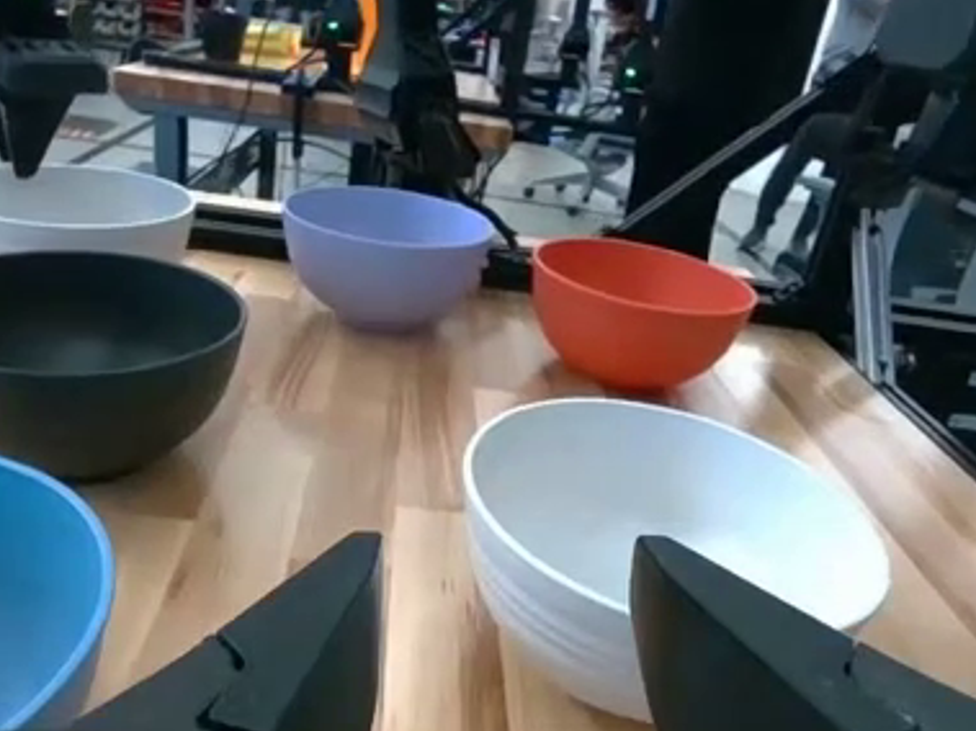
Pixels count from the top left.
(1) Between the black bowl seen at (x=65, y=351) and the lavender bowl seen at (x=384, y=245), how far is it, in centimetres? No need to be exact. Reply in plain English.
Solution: Measured in 3D, the distance from the lavender bowl seen at (x=384, y=245) to the black bowl seen at (x=65, y=351) is 20 centimetres.
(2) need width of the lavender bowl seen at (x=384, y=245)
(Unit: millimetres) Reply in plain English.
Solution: The lavender bowl seen at (x=384, y=245) is roughly 126 millimetres across.
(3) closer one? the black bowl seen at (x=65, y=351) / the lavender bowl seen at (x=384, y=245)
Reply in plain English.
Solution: Of the black bowl seen at (x=65, y=351) and the lavender bowl seen at (x=384, y=245), the one in front from the camera's view is the black bowl.
